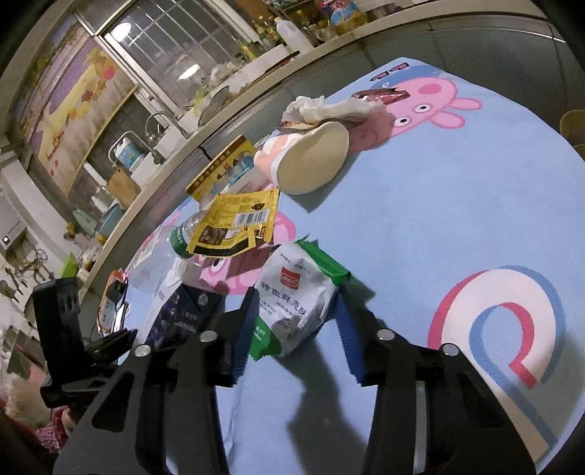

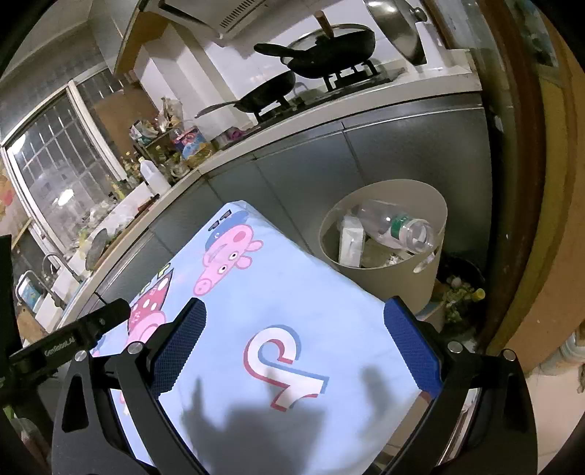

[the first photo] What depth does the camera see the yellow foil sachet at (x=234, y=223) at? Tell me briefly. The camera is 9.0 in from the yellow foil sachet at (x=234, y=223).
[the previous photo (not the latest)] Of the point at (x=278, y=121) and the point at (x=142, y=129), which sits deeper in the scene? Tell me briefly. It's the point at (x=142, y=129).
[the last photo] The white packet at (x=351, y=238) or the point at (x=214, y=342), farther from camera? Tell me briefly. The white packet at (x=351, y=238) is deeper.
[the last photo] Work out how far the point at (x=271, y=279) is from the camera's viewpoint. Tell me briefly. Maybe 12.5 in.
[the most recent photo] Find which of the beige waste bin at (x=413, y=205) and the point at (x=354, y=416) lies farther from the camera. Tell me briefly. My answer is the beige waste bin at (x=413, y=205).
